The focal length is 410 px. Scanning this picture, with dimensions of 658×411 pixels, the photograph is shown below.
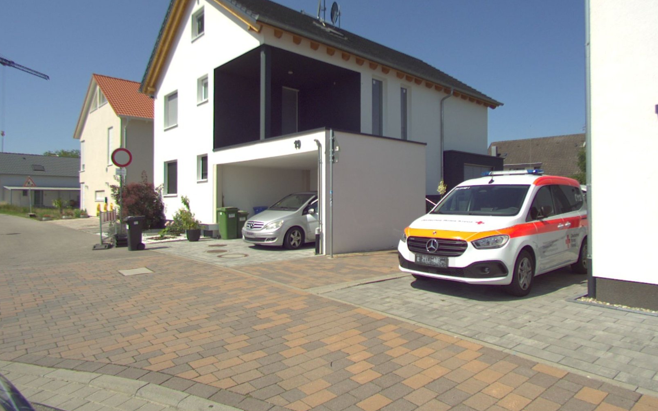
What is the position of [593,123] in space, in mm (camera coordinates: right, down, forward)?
(3490, -1050, 5334)

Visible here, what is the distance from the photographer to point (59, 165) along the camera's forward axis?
202 feet

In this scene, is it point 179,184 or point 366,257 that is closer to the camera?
point 366,257

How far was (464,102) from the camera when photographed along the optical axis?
64.8 feet

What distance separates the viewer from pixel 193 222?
50.2 feet

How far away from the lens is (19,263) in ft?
31.5

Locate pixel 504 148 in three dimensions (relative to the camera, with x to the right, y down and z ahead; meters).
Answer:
(24.52, -7.81, 56.57)

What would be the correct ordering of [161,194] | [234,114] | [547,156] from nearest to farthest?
[234,114] → [161,194] → [547,156]

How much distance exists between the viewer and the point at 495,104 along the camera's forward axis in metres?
21.1

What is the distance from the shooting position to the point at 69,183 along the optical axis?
198 feet

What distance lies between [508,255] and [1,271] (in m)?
9.33

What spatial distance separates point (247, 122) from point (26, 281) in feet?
30.9

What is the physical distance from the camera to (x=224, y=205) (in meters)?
14.6

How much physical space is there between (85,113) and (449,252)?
2987cm

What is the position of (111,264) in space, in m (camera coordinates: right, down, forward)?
(-4.87, 1.27, 9.12)

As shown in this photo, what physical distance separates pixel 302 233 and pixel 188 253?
303 centimetres

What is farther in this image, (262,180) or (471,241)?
(262,180)

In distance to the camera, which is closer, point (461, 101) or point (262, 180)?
point (262, 180)

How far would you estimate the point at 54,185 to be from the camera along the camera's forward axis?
2320 inches

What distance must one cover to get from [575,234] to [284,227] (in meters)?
6.44

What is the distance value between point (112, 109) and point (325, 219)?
64.0 feet

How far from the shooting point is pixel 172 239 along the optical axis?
1482cm

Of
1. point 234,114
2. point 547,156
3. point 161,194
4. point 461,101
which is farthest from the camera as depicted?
point 547,156
